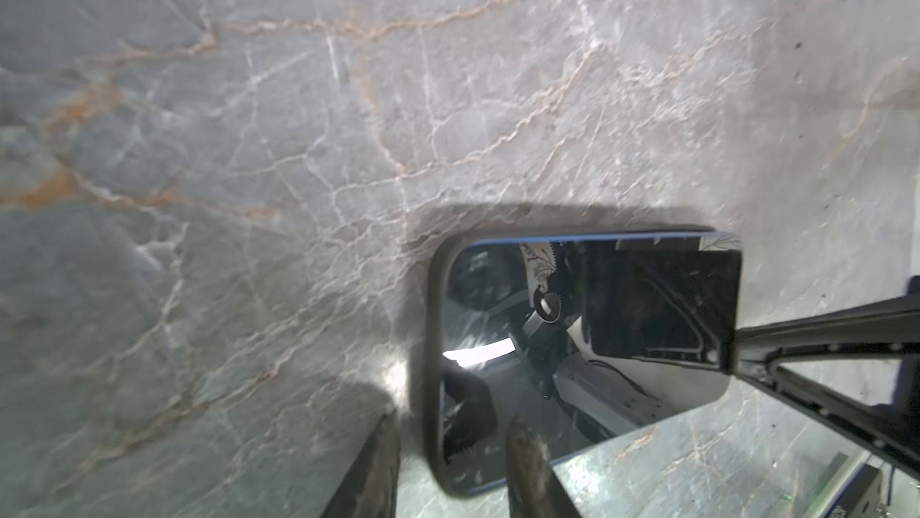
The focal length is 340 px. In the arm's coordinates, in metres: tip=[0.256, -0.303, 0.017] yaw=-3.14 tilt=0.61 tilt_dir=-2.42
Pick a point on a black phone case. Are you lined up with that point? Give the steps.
Black phone case: pixel (430, 357)
Spot straight below the gripper: (440, 426)
Error right in the picture ~ -0.001 m
Error up in the picture ~ 0.018 m
Picture right, in the arm's axes = (cos(yaw), sin(yaw)) = (cos(-3.14), sin(-3.14)) = (-1.000, -0.002)
Picture up, in the arm's axes = (-sin(yaw), cos(yaw)) = (0.002, -1.000)
Move = error right * picture right + error up * picture up = -0.001 * (-1.000, -0.002) + 0.018 * (0.002, -1.000) = (0.001, -0.018) m
Goal = tip + move = (0.256, -0.303) + (0.001, -0.018) = (0.257, -0.321) m
Distance to move = sqrt(0.001**2 + (-0.018)**2) = 0.018 m
Lined up (within 0.02 m)? 0.018 < 0.02, so yes
